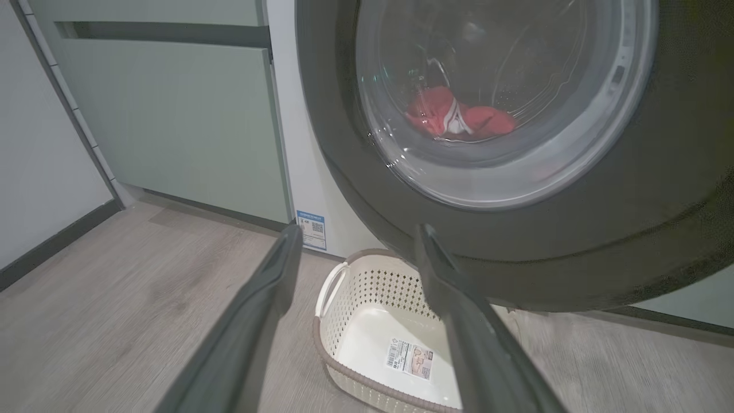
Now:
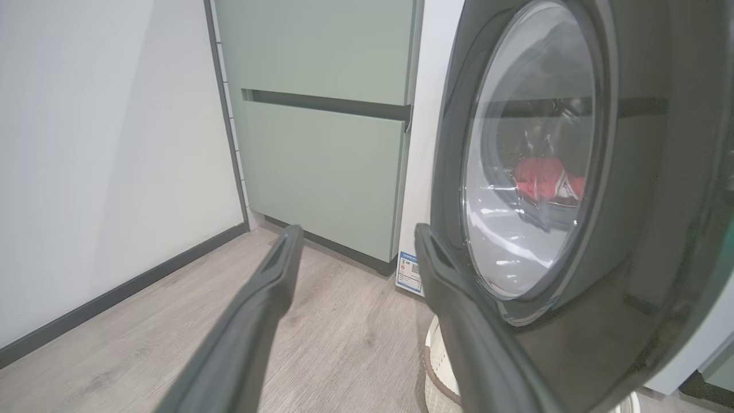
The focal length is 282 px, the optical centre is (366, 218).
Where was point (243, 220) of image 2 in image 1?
[112, 197]
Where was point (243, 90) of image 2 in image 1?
[58, 24]
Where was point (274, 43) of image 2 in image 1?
out of view
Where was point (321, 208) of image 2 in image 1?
[199, 171]
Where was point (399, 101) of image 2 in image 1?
[253, 21]
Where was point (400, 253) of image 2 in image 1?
[297, 213]
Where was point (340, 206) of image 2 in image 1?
[219, 166]
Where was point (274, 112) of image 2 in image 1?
[106, 50]
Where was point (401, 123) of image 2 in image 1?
[262, 51]
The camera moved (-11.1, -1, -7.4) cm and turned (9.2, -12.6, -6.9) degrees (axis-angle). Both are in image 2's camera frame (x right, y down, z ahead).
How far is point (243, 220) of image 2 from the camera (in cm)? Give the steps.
Same point in image 1: (112, 197)
Lens distortion: too large to triangulate
Depth ≈ 108.9 cm
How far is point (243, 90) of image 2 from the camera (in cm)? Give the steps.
Same point in image 1: (58, 24)
Lens distortion: too large to triangulate
Depth ≈ 83.5 cm
